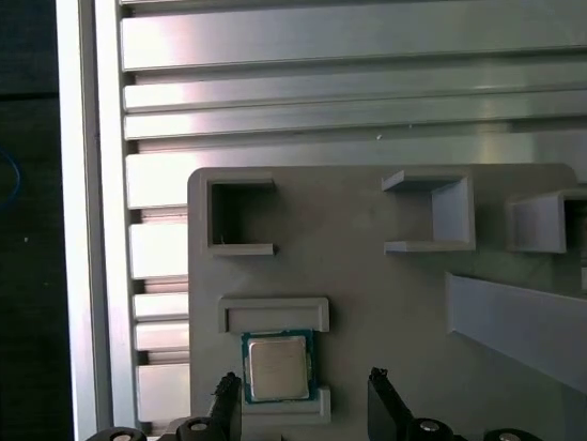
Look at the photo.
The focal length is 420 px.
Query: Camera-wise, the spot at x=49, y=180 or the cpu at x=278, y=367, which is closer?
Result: the cpu at x=278, y=367
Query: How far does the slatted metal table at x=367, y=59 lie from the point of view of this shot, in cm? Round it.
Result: 25 centimetres
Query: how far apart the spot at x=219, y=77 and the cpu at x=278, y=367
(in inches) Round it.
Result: 6 inches
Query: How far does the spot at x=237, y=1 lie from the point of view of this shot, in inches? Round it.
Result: 10 inches
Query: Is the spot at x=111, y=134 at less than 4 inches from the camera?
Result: no
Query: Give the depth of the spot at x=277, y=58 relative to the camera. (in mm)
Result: 244 millimetres
